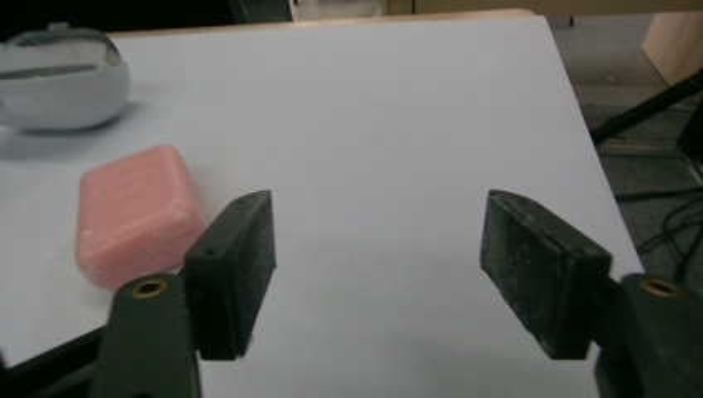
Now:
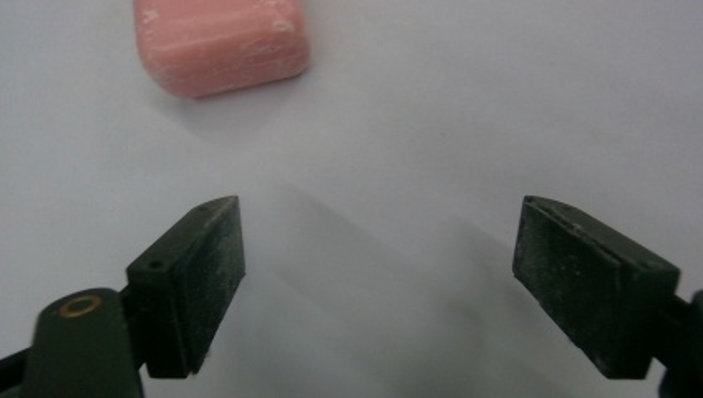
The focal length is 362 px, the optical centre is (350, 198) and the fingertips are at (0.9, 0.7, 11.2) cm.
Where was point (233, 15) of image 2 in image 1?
[146, 218]
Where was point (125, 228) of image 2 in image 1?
out of view
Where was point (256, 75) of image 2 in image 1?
[169, 256]
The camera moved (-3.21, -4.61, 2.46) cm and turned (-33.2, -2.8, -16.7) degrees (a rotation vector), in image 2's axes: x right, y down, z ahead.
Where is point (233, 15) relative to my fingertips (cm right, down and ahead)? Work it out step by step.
In image 1: (146, 218)
Lens distortion: small
Without the rotation = (146, 218) rotated by (33.2, 2.8, 16.7) degrees = (167, -80)
Parallax in y = -80 - 15 = -95 px
Pixels from centre = -80 - 198 = -278 px
Depth = (focal length * move down - pixels from centre * move ahead) / parallax = (362 * (-4.61) - (-278) * 2.46) / (-95) = (-1668.82 - (-683.88)) / (-95) = -984.94 / (-95) = 10.4 cm
Right of the camera = (x - centre x) * depth / focal length = (233 - 350) * 10.4 / 362 = -3.4 cm
Down from the camera = (y - centre y) * depth / focal length = (15 - 198) * 10.4 / 362 = -5.3 cm
Offset = (right, down, depth) - fingertips = (-3.4, -5.3, 10.4) - (0.9, 0.7, 11.2) = (-4.3, -6.0, -0.8) cm
Between the fingers? no
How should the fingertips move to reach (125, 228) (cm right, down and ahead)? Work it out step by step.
In image 1: out of view, so can't triangulate
Depth by eye: about 11.8 cm
Right of the camera = (x - centre x) * depth / focal length = (125 - 350) * 11.8 / 362 = -7.3 cm
Down from the camera = (y - centre y) * depth / focal length = (228 - 198) * 11.8 / 362 = 1.0 cm
Offset = (right, down, depth) - fingertips = (-7.3, 1.0, 11.8) - (0.9, 0.7, 11.2) = (-8.2, 0.3, 0.6) cm
Between the fingers? no
